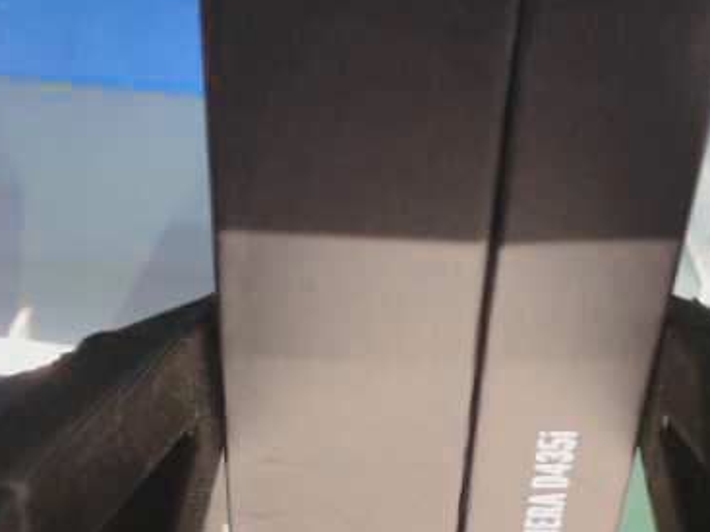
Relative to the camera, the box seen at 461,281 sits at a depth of 13.2 centimetres.
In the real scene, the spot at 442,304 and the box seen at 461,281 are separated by 0.4 centimetres, point to point.
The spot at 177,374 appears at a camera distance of 12.9 centimetres.
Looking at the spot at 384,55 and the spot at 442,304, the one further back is the spot at 442,304.
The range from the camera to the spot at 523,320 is 13.5 centimetres.
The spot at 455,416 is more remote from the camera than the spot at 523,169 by 2.3 centimetres.
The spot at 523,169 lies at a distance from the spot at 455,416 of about 3.5 centimetres.
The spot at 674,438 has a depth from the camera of 13.1 centimetres.
